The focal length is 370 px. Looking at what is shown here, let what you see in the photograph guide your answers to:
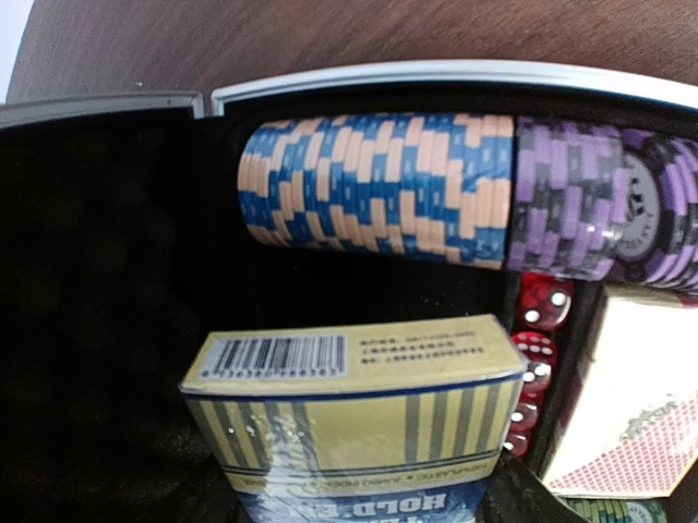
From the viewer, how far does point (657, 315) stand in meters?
0.081

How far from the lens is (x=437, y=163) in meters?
0.075

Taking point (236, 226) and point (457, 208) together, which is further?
point (236, 226)

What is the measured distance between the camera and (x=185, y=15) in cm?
12.7

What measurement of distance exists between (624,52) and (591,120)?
0.137 ft

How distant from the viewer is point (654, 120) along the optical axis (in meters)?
0.063

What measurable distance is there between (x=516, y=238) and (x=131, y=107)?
9.5cm

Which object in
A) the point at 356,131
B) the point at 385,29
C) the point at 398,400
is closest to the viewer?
the point at 398,400

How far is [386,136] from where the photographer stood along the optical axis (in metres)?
0.081

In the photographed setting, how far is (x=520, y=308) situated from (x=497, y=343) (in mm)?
44

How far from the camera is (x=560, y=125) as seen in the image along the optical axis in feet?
0.230

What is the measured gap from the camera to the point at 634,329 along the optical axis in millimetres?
85

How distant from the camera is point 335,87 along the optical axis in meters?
0.087

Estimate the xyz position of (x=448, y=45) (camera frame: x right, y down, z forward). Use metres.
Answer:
(0.029, -0.072, 0.100)

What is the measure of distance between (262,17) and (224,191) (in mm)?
77

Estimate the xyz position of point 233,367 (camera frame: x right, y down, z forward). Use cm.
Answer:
(-2.3, 1.8, 6.5)

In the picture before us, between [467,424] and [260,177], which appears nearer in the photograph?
[467,424]
